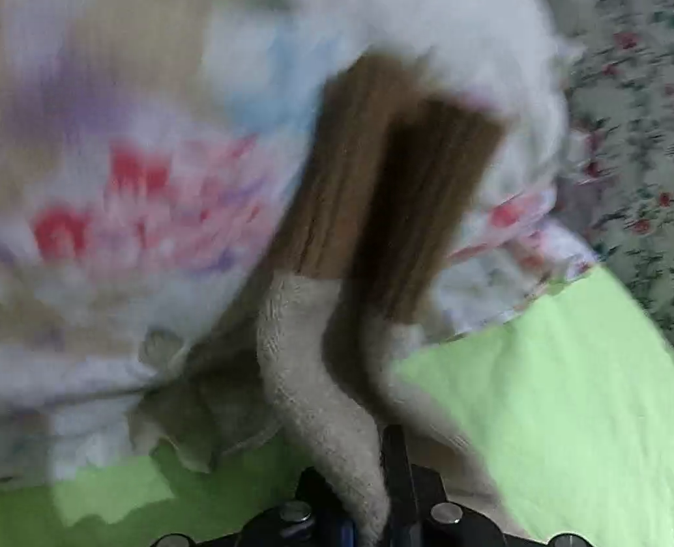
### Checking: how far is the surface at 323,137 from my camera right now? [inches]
4.2 inches

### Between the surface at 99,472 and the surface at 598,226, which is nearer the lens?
the surface at 99,472

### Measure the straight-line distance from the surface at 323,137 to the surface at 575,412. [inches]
7.7 inches

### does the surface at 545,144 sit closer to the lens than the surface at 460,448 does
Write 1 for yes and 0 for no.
0

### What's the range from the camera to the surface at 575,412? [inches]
7.4 inches

